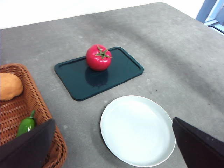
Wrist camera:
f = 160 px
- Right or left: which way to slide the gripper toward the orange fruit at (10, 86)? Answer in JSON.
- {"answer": "left"}
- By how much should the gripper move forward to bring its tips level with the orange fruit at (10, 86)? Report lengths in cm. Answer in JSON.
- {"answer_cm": 23}
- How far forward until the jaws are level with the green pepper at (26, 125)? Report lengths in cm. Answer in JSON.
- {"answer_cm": 17}
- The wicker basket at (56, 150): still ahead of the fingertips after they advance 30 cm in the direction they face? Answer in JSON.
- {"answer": false}
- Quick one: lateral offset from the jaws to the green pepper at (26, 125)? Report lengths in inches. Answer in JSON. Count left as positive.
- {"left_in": 7}
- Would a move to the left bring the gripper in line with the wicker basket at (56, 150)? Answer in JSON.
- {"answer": true}
